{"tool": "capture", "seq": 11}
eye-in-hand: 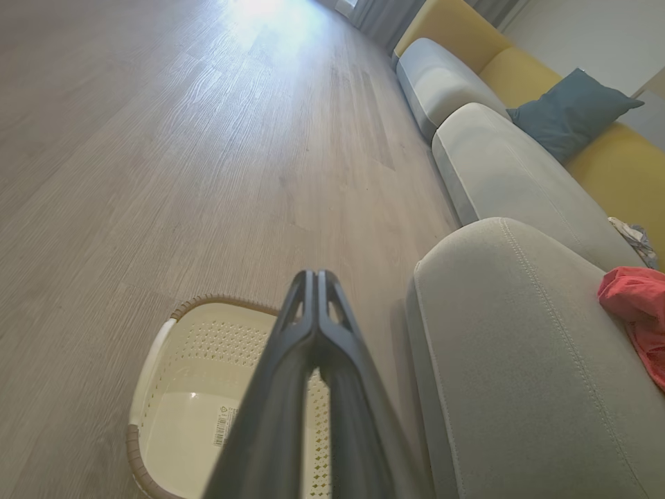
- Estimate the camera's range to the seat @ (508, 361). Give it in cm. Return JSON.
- {"result_cm": 50.7}
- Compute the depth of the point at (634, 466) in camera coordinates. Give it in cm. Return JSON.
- {"result_cm": 36.7}
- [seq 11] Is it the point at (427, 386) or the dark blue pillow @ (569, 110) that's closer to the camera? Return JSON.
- {"result": "point at (427, 386)"}
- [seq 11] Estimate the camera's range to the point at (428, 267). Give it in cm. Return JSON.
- {"result_cm": 75.4}
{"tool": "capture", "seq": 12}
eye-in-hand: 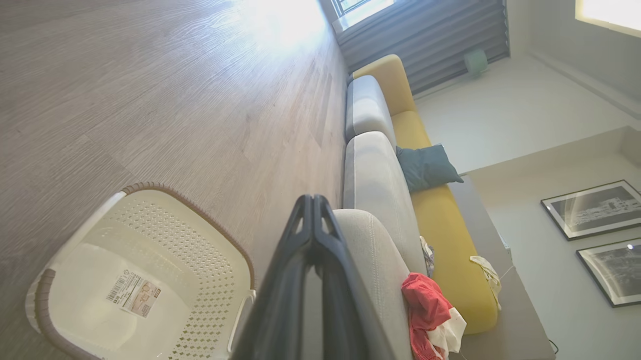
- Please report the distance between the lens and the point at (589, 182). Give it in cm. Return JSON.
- {"result_cm": 200.6}
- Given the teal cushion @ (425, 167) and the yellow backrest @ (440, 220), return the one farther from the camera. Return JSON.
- {"result": "teal cushion"}
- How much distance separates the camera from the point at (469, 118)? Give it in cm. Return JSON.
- {"result_cm": 285.6}
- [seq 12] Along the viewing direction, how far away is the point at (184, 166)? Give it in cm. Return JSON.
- {"result_cm": 59.8}
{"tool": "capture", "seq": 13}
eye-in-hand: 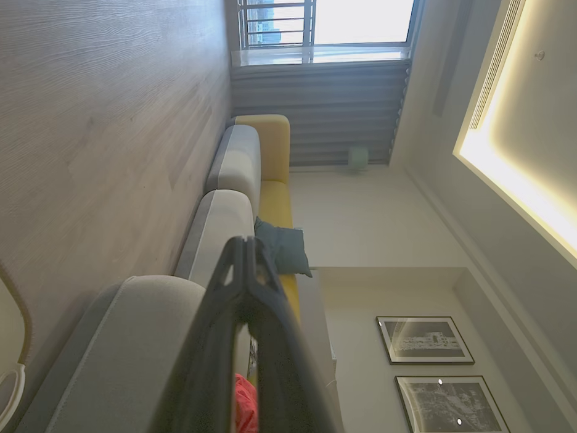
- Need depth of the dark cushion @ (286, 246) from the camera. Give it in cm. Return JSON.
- {"result_cm": 218.4}
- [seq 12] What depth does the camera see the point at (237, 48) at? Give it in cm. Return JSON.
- {"result_cm": 99.0}
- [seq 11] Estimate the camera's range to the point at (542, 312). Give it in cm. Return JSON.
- {"result_cm": 51.1}
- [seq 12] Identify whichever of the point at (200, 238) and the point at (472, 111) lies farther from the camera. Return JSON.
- {"result": "point at (472, 111)"}
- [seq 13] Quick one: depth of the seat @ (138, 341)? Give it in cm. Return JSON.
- {"result_cm": 58.4}
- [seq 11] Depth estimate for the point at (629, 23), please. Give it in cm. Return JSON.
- {"result_cm": 203.8}
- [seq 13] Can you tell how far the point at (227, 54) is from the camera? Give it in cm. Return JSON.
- {"result_cm": 309.5}
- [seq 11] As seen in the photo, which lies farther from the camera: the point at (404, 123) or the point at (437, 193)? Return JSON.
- {"result": "point at (404, 123)"}
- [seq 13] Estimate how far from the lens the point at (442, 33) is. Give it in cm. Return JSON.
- {"result_cm": 329.5}
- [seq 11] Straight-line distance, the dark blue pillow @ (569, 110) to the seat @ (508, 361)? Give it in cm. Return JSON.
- {"result_cm": 167.0}
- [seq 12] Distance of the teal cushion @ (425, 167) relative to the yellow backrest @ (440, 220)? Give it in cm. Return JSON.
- {"result_cm": 45.4}
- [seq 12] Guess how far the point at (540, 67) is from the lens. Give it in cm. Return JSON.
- {"result_cm": 288.7}
